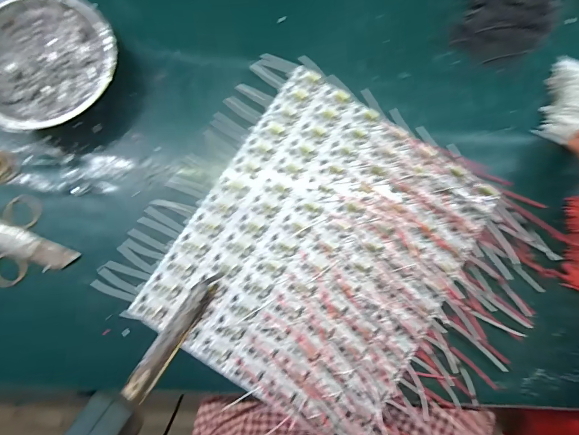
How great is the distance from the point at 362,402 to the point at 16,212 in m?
0.361

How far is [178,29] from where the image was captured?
0.334 metres

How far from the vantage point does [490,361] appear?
310 mm

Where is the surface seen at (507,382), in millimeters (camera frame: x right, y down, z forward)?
(203, 155, 311)

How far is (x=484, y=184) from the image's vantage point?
0.335m

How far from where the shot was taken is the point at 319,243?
31.2 centimetres

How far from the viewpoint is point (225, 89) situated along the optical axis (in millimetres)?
326

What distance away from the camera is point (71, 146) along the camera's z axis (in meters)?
0.309

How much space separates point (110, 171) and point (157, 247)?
0.088 meters

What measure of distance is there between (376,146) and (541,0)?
23.8 cm

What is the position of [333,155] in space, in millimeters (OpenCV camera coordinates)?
(43, -63, 330)

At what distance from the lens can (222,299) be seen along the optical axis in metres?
0.303

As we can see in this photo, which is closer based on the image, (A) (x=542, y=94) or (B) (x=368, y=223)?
(B) (x=368, y=223)

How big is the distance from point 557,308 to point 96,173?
466 millimetres

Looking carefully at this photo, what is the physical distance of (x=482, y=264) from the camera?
0.321m

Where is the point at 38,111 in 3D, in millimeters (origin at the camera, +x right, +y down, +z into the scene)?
(-239, -102, 306)

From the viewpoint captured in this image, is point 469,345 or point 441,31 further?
point 441,31

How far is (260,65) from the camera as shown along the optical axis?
331mm

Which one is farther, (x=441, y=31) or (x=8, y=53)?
(x=441, y=31)

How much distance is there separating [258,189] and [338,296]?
0.418ft

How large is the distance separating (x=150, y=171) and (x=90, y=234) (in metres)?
0.079
